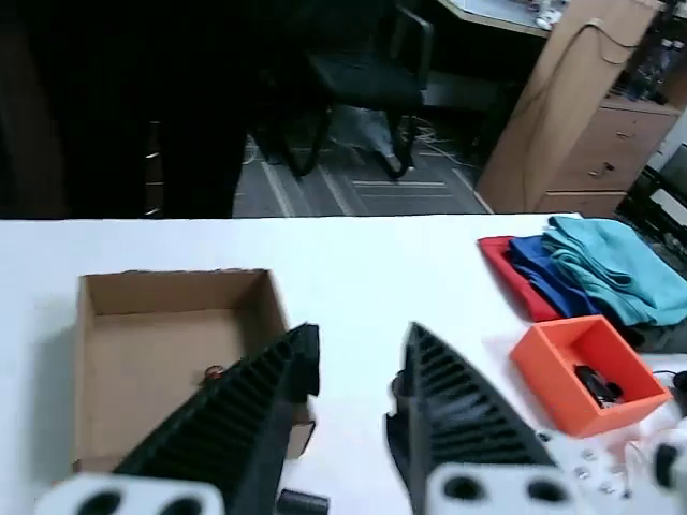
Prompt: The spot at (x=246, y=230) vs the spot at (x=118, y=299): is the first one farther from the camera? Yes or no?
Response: Yes

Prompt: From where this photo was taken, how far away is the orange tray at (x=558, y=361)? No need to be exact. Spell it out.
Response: Forty-five centimetres

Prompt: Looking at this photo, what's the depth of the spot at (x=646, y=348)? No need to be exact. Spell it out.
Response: Fifty-four centimetres

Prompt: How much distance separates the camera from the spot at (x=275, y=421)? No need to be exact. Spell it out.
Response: Ten centimetres

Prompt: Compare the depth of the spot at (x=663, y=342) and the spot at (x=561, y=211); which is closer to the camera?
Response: The spot at (x=663, y=342)

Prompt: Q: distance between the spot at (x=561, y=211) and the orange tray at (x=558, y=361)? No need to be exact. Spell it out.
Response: One hundred sixty-nine centimetres

